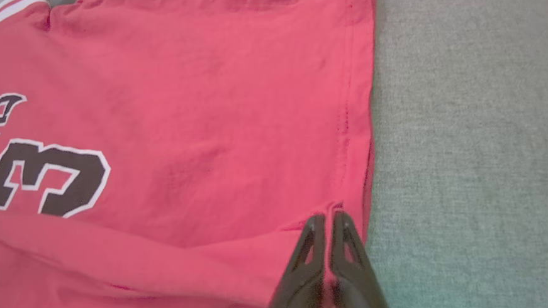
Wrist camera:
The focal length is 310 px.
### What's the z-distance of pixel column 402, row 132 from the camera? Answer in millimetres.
155 millimetres or so.

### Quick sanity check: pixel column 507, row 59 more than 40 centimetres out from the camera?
No

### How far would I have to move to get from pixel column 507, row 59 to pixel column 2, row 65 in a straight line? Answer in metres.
Around 0.326 metres.

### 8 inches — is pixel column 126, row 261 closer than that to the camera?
Yes

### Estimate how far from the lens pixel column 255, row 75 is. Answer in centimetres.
Pixel column 255, row 75 sits about 19.5 centimetres away.

